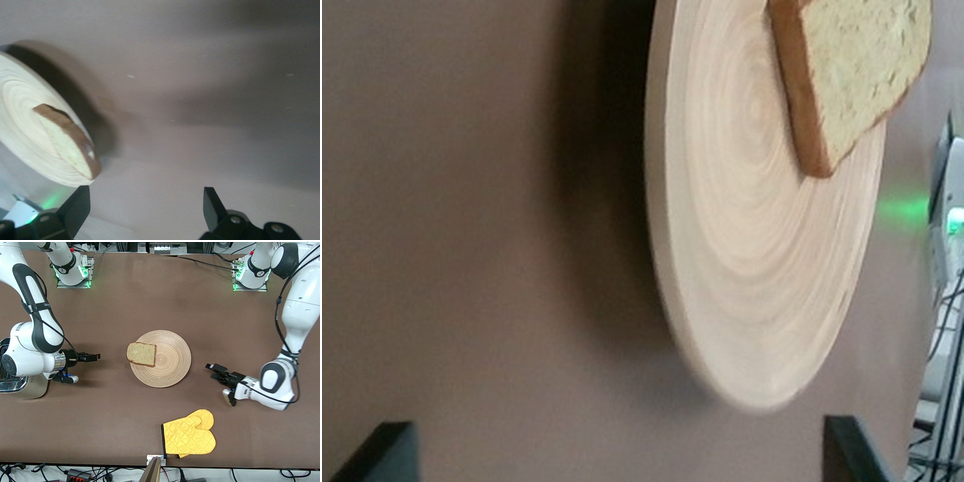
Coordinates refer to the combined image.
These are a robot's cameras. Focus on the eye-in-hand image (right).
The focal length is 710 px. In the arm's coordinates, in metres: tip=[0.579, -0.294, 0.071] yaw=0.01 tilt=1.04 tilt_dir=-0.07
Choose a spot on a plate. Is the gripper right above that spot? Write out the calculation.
Plate: at (735, 195)
Where the gripper would land: (412, 368)
Gap right in the image ~ 0.186 m
Gap up in the image ~ 0.018 m
Image right, in the arm's axes = (cos(yaw), sin(yaw)) = (cos(0.01), sin(0.01)) = (1.000, 0.010)
Image up, in the arm's axes = (-sin(yaw), cos(yaw)) = (-0.010, 1.000)
Move = gap right * image right + gap up * image up = 0.186 * (1.000, 0.010) + 0.018 * (-0.010, 1.000) = (0.186, 0.020) m
Goal = tip + move = (0.579, -0.294) + (0.186, 0.020) = (0.765, -0.274) m
Length of the move = sqrt(0.186**2 + 0.020**2) = 0.187 m
Lined up (within 0.02 m)? 0.187 >= 0.02, so no
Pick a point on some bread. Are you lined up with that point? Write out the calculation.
Bread: at (853, 42)
Where the gripper would land: (412, 368)
Gap right in the image ~ 0.295 m
Gap up in the image ~ 0.092 m
Image right, in the arm's axes = (cos(yaw), sin(yaw)) = (cos(0.01), sin(0.01)) = (1.000, 0.010)
Image up, in the arm's axes = (-sin(yaw), cos(yaw)) = (-0.010, 1.000)
Move = gap right * image right + gap up * image up = 0.295 * (1.000, 0.010) + 0.092 * (-0.010, 1.000) = (0.294, 0.095) m
Goal = tip + move = (0.579, -0.294) + (0.294, 0.095) = (0.873, -0.199) m
Length of the move = sqrt(0.294**2 + 0.095**2) = 0.309 m
Lined up (within 0.02 m)? 0.309 >= 0.02, so no
